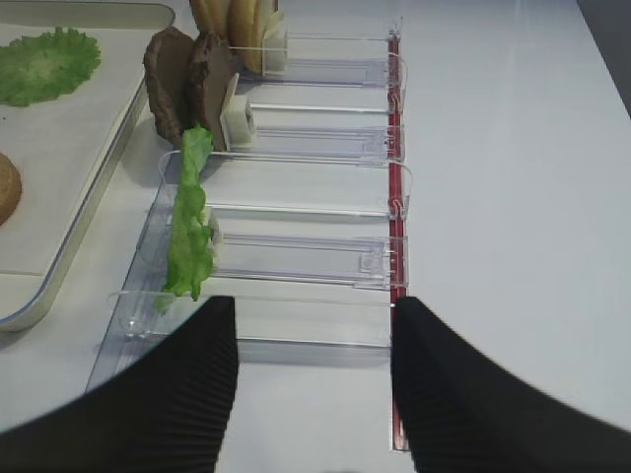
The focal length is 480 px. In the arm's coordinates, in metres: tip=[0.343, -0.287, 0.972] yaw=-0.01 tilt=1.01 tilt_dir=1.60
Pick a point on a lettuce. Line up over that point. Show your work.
Lettuce: pixel (188, 226)
Spot straight below the gripper: (333, 458)
Error right in the picture ≈ -0.072 m
Error up in the picture ≈ 0.095 m
Picture right, in the arm's axes = (cos(yaw), sin(yaw)) = (cos(-0.01), sin(-0.01)) = (1.000, -0.010)
Picture up, in the arm's axes = (-sin(yaw), cos(yaw)) = (0.010, 1.000)
Move = error right * picture right + error up * picture up = -0.072 * (1.000, -0.010) + 0.095 * (0.010, 1.000) = (-0.071, 0.096) m
New position = tip + move = (0.343, -0.287) + (-0.071, 0.096) = (0.272, -0.191) m
Distance to move = sqrt((-0.071)^2 + 0.096^2) = 0.119 m
Lined up already (within 0.02 m)? 0.119 >= 0.02, so no
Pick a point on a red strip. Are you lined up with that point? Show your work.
Red strip: pixel (395, 198)
Spot straight below the gripper: (333, 458)
Error right in the picture ≈ 0.052 m
Error up in the picture ≈ 0.184 m
Picture right, in the arm's axes = (cos(yaw), sin(yaw)) = (cos(-0.01), sin(-0.01)) = (1.000, -0.010)
Picture up, in the arm's axes = (-sin(yaw), cos(yaw)) = (0.010, 1.000)
Move = error right * picture right + error up * picture up = 0.052 * (1.000, -0.010) + 0.184 * (0.010, 1.000) = (0.054, 0.183) m
New position = tip + move = (0.343, -0.287) + (0.054, 0.183) = (0.397, -0.104) m
Distance to move = sqrt(0.054^2 + 0.183^2) = 0.191 m
Lined up (within 0.02 m)? 0.191 >= 0.02, so no
